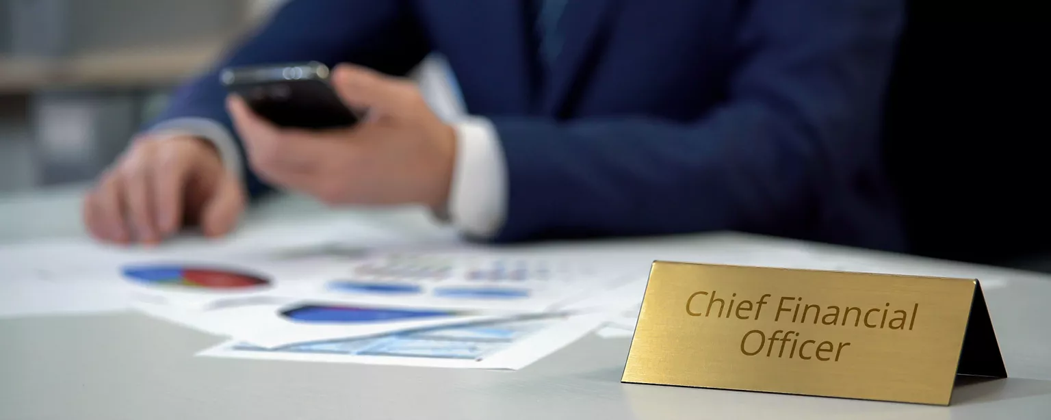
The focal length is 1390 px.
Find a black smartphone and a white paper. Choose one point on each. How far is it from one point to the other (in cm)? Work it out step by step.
Black smartphone: pixel (290, 94), depth ≈ 101.8 cm
White paper: pixel (437, 345), depth ≈ 76.4 cm
Gap across the image ≈ 20.2 cm
Depth gap = 101.8 − 76.4 = 25.4 cm
Total distance = √(gap across the image² + depth gap²) = √(20.2² + 25.4²) = 32.5 cm
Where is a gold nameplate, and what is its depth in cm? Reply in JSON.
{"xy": [811, 334], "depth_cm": 66.5}
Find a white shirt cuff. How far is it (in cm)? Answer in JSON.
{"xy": [478, 180], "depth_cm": 112.4}
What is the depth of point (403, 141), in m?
1.09
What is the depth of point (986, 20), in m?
1.26
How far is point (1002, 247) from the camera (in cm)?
126.9
